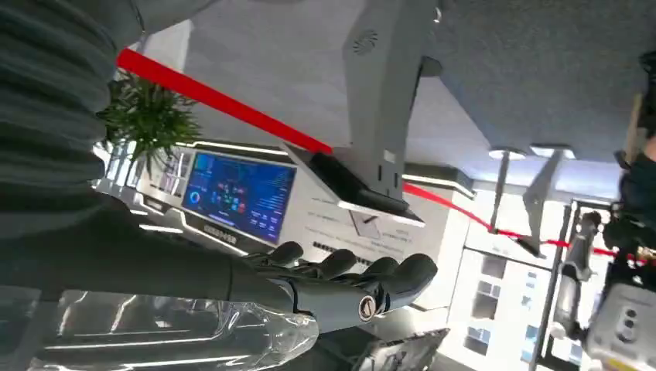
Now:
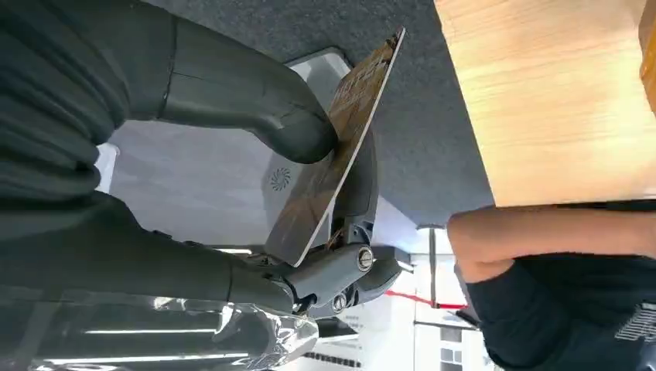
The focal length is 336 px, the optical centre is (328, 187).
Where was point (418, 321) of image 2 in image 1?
[467, 247]
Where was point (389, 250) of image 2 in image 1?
[450, 173]
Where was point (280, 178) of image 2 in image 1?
[365, 40]
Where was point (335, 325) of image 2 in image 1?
[404, 208]
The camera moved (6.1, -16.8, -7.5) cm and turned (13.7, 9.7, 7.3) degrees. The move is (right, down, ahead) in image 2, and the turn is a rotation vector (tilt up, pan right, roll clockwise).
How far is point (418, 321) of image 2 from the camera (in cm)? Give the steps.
In image 1: (467, 247)
Lens distortion: small
Without the rotation = (467, 247) rotated by (-13.7, -9.7, -7.3) degrees = (422, 314)
Parallax in y = 314 - 321 = -7 px, too small to triangulate
Depth ≈ 538.9 cm
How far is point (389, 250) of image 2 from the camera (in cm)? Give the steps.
In image 1: (450, 173)
Lens distortion: small
Without the rotation = (450, 173) rotated by (-13.7, -9.7, -7.3) degrees = (392, 241)
Parallax in y = 241 - 250 = -9 px, too small to triangulate
Depth ≈ 510.0 cm
